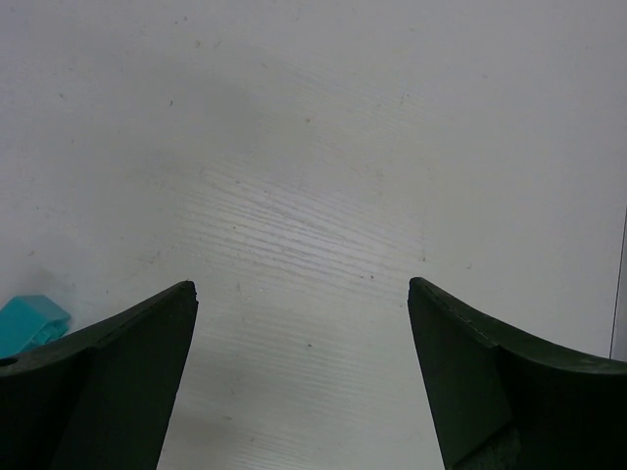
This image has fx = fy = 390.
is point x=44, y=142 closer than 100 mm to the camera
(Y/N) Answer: N.
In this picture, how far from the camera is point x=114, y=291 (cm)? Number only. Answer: 21.5
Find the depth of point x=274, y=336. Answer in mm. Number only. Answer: 236
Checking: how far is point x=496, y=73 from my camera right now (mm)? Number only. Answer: 309
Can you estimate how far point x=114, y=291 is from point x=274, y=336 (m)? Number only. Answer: 0.095
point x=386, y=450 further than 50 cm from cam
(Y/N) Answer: N.
